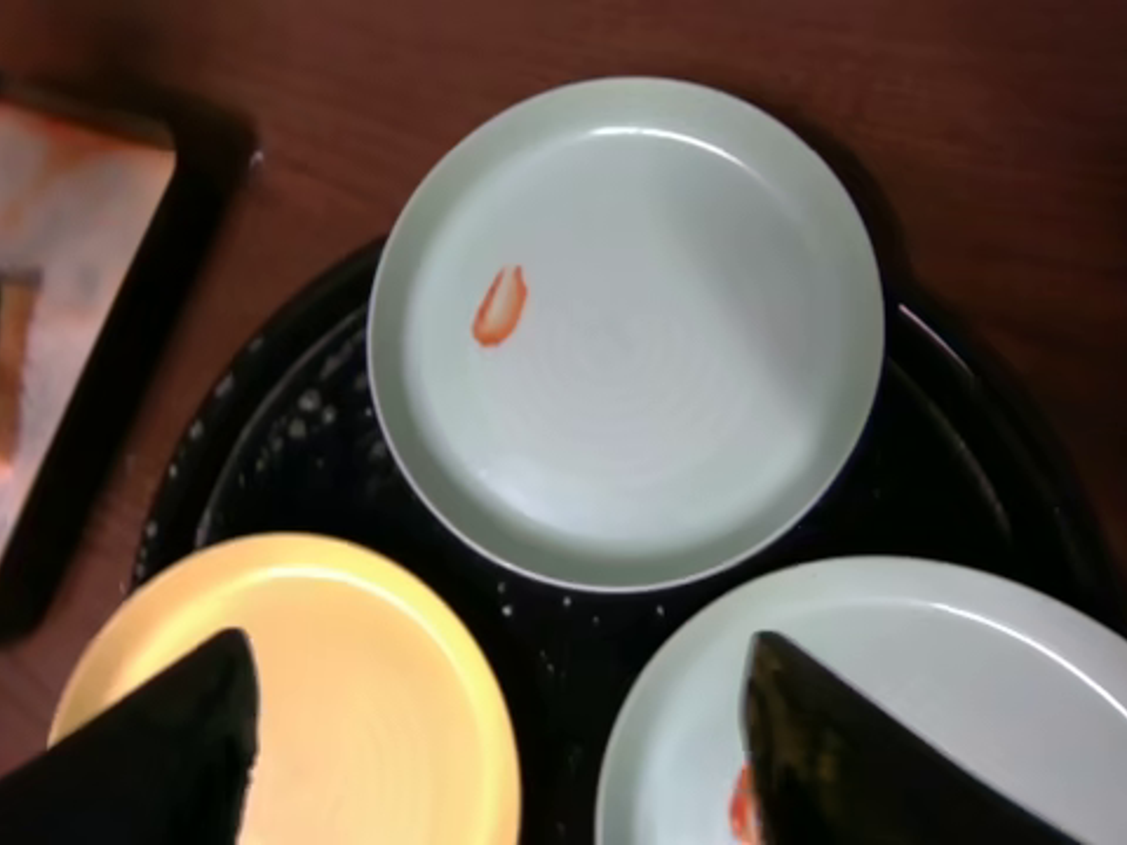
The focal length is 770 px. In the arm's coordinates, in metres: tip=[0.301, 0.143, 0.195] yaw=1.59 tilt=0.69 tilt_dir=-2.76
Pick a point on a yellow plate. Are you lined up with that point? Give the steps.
Yellow plate: at (386, 766)
Where the gripper would land if lowered straight down: (644, 623)
Error right in the picture ≈ -0.098 m
Error up in the picture ≈ -0.055 m
Picture right, in the arm's axes = (cos(yaw), sin(yaw)) = (cos(1.59), sin(1.59)) = (-0.019, 1.000)
Picture up, in the arm's axes = (-sin(yaw), cos(yaw)) = (-1.000, -0.019)
Move = error right × picture right + error up × picture up = -0.098 × (-0.019, 1.000) + (-0.055) × (-1.000, -0.019) = (0.057, -0.097) m
Target = tip + move = (0.301, 0.143) + (0.057, -0.097) = (0.358, 0.046) m
Distance to move = √(0.057² + (-0.097)²) = 0.113 m
Lined up (within 0.02 m)? 0.113 ≥ 0.02, so no
